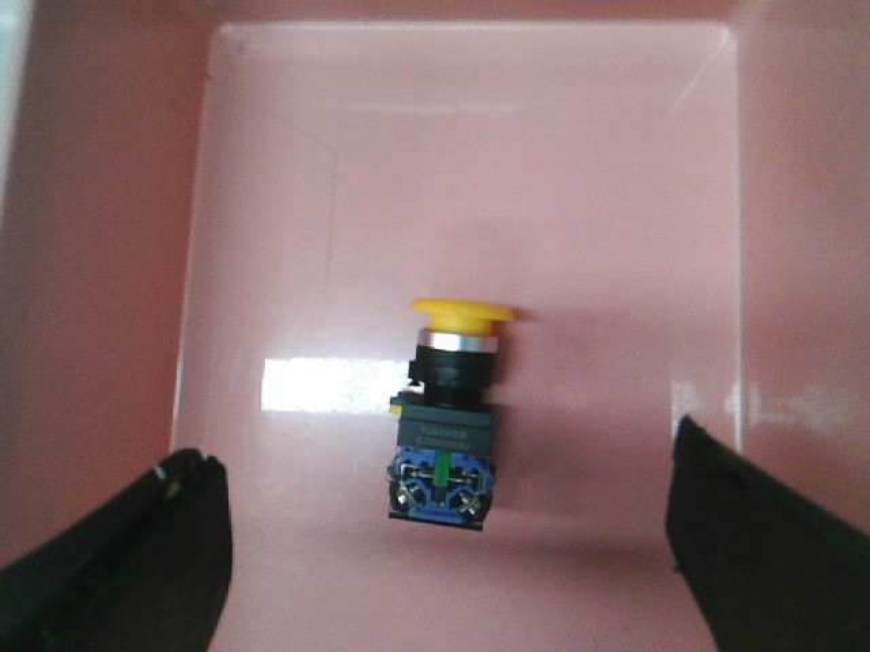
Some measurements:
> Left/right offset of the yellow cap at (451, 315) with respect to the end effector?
0.003m right.
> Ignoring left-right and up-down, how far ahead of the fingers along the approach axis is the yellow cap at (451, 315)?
About 0.118m.
